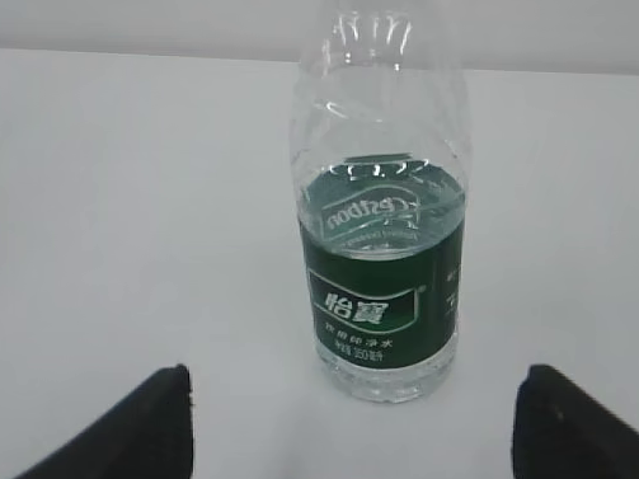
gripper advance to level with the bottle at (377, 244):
75 millimeters
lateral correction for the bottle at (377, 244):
right
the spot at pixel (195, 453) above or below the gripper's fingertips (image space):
below
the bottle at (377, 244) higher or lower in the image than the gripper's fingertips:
higher
